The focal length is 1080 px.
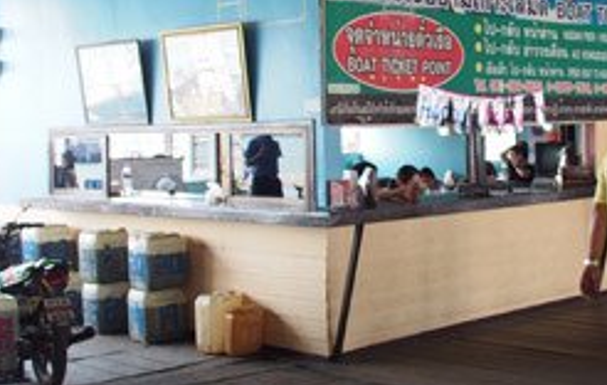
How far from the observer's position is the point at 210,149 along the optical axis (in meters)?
10.7

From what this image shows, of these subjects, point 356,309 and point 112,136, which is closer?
point 356,309

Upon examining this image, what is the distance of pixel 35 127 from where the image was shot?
1076 cm

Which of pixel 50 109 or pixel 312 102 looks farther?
pixel 50 109

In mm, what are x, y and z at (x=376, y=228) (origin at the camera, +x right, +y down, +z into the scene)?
(526, 256, 7846)

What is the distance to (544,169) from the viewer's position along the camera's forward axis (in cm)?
1097

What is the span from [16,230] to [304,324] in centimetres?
251

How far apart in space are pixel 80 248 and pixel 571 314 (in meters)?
4.12

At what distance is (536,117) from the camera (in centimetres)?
920

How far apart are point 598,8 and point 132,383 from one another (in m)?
5.73

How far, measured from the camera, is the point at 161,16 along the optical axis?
9.12 metres

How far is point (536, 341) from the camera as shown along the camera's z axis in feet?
26.4

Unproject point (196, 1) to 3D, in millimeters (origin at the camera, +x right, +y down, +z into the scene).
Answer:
(-876, -1562, 8737)

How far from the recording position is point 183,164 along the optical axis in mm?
10107

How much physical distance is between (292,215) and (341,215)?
1.17 ft

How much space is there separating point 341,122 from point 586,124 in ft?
11.6

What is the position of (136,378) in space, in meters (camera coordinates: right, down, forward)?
(-1.10, 1.22, 7.14)

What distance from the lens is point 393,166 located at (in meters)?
13.3

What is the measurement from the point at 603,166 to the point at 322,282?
10.2 feet

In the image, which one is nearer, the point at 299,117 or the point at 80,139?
the point at 299,117

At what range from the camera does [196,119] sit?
8.80 meters
